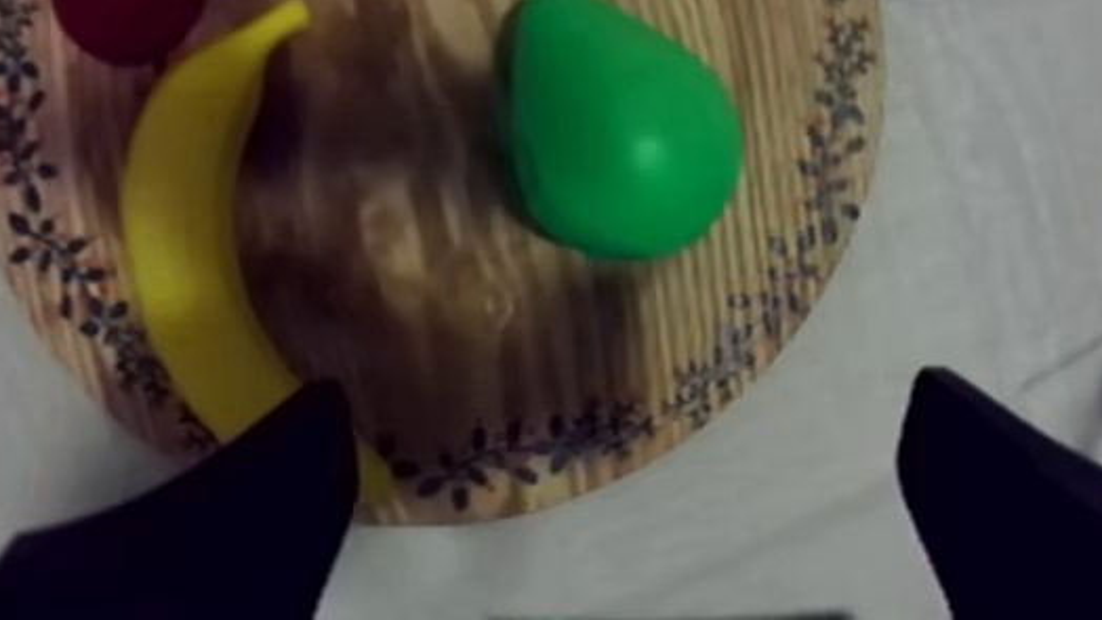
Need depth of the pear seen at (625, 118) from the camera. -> roughly 21.0 cm
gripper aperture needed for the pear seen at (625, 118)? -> roughly 7.2 cm
